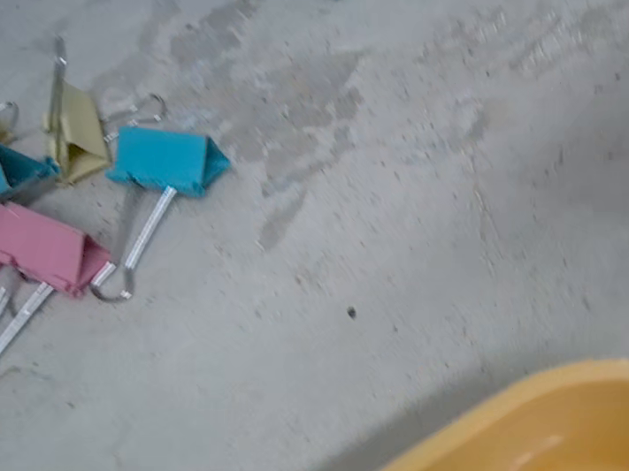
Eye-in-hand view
Prompt: depth check: the point at x=80, y=56 vs the storage box at x=624, y=373, which is farther
Format: JSON
Response: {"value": "point at x=80, y=56"}

Prompt: For the point at x=420, y=76 and the point at x=251, y=338, which is farther from the camera? Format: JSON
Response: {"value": "point at x=420, y=76"}

Prompt: How far is the storage box at x=624, y=373 from the point at x=251, y=338 in inches? Format: JSON
Response: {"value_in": 6.3}

Prompt: I'd like the distance from the camera to the point at x=538, y=5. In inches, please. Format: JSON
Response: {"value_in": 11.6}

